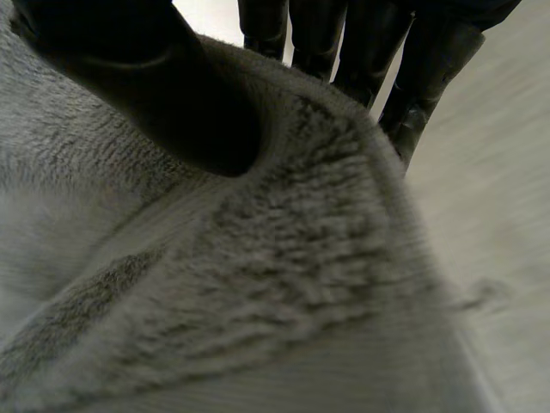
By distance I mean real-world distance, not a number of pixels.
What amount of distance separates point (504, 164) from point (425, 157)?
11.3 cm

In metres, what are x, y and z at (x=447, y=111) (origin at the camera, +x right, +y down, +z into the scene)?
(0.284, -0.149, 0.544)

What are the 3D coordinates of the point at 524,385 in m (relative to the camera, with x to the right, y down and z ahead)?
(0.384, 0.277, 0.511)

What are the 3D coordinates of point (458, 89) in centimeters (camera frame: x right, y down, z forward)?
(29.5, -18.1, 53.1)

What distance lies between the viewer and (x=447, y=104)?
0.543 metres

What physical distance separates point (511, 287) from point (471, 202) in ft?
0.460

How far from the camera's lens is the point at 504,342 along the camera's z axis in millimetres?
522

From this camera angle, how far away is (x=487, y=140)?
20.16 inches

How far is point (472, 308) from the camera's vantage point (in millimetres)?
547

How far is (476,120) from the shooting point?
520 millimetres

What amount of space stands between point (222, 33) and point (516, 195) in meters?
0.541

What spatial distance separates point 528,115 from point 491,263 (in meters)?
0.225

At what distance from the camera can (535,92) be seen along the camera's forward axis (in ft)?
1.542

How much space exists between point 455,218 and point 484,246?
6.0 centimetres

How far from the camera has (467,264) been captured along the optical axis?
21.50 inches

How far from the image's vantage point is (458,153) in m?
0.540

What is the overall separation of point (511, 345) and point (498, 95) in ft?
1.252

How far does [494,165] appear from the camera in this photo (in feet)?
1.671
